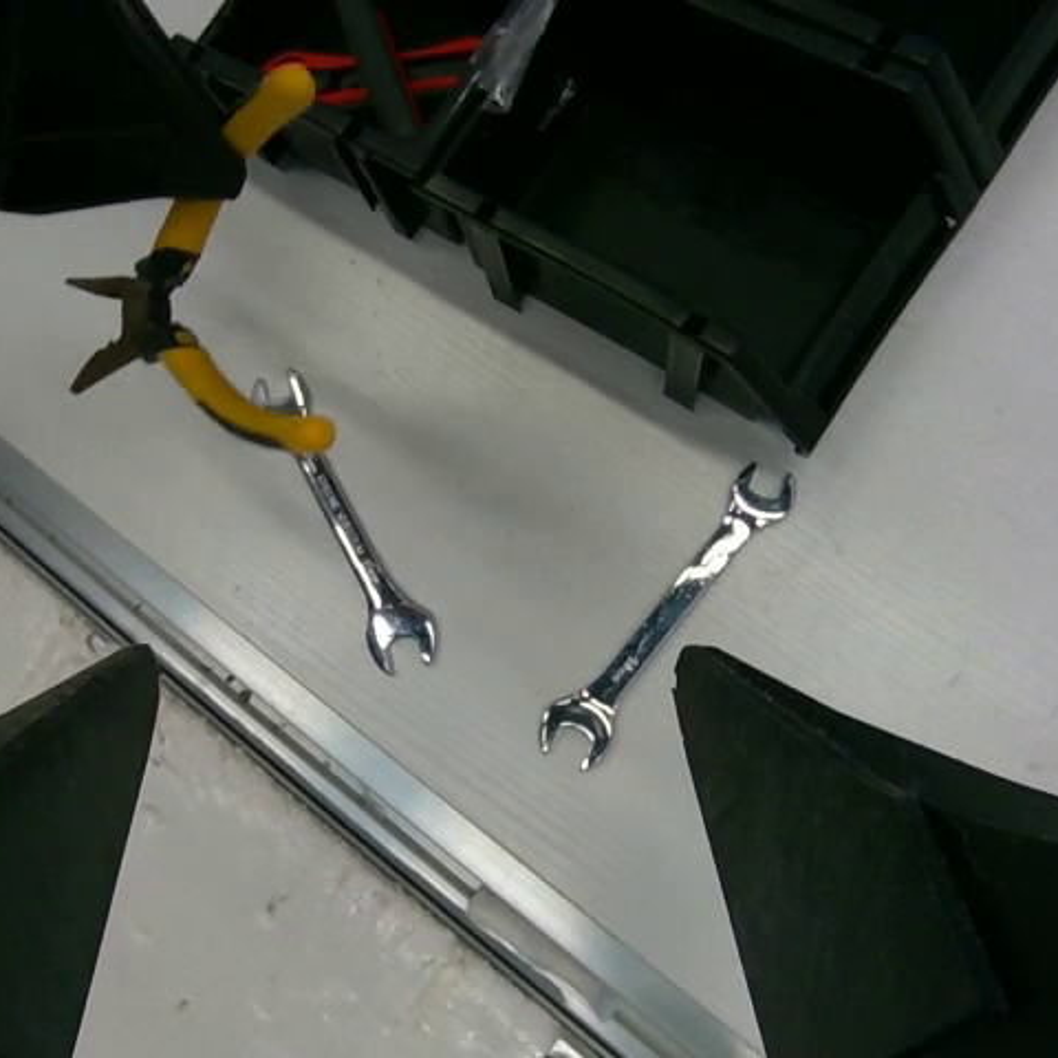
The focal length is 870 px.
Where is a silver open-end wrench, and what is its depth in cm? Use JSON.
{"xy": [591, 710], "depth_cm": 35.3}
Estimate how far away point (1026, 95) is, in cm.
32.2
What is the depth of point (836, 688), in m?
0.34
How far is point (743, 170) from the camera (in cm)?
37.6
